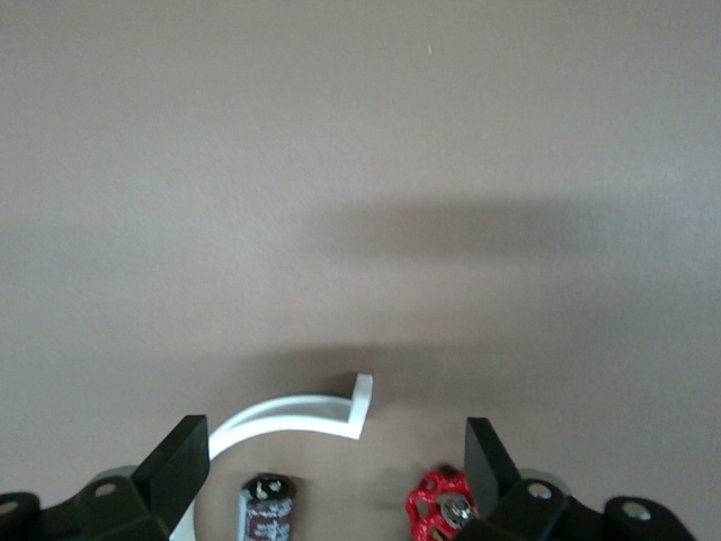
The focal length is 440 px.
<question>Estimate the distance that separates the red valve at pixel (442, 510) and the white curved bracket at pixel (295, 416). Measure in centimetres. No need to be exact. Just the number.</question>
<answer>9</answer>
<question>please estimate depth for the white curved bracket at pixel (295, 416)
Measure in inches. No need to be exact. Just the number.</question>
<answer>9</answer>
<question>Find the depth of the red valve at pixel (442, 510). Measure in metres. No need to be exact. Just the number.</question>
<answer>0.22</answer>
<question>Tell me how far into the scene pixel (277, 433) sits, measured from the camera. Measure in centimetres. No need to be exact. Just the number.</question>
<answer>25</answer>
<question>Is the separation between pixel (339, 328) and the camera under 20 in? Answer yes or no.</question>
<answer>Yes.</answer>
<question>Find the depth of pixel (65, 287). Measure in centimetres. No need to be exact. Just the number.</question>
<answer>25</answer>
